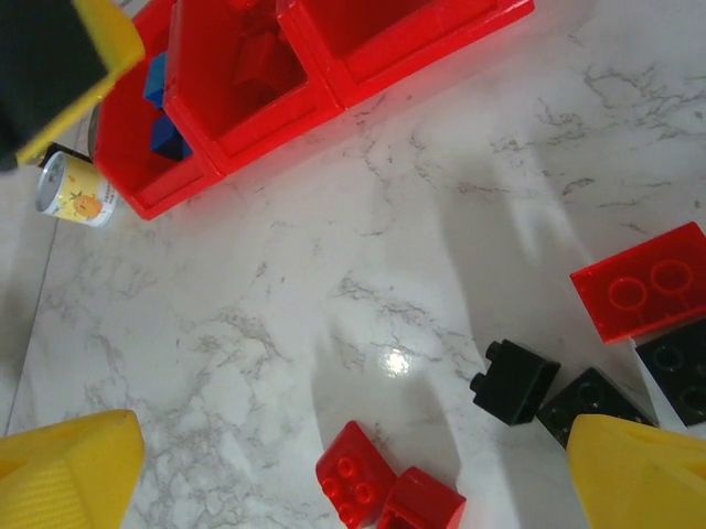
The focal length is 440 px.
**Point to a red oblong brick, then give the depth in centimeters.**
(640, 281), 17.1 centimetres

